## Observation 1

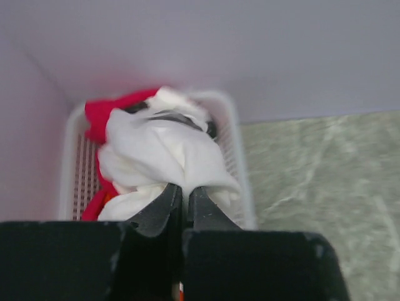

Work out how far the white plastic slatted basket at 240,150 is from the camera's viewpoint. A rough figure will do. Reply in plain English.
From the lens, the white plastic slatted basket at 240,150 is about 0.36 metres away.

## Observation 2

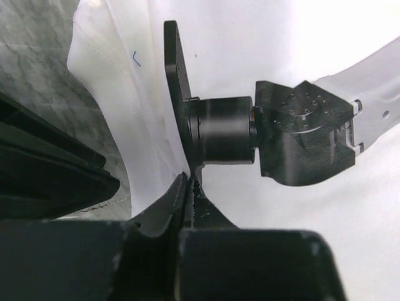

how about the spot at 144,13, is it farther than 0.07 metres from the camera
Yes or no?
yes

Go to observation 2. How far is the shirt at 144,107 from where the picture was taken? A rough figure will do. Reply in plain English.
From where the picture was taken, the shirt at 144,107 is about 0.15 metres away.

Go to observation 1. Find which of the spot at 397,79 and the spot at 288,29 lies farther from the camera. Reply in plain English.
Between the spot at 397,79 and the spot at 288,29, the more distant from the lens is the spot at 397,79.

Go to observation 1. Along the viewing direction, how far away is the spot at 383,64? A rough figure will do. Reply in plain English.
In camera coordinates, the spot at 383,64 has a depth of 0.36 metres.

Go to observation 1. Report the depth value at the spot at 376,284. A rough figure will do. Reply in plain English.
The distance from the camera to the spot at 376,284 comes out to 0.40 metres.

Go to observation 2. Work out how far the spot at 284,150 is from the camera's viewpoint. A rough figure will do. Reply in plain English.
The range from the camera to the spot at 284,150 is 0.14 metres.

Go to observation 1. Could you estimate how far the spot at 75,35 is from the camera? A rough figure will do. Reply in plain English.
The picture puts the spot at 75,35 at a depth of 0.26 metres.

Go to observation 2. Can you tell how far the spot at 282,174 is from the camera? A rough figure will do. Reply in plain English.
Seen from the camera, the spot at 282,174 lies at a depth of 0.15 metres.

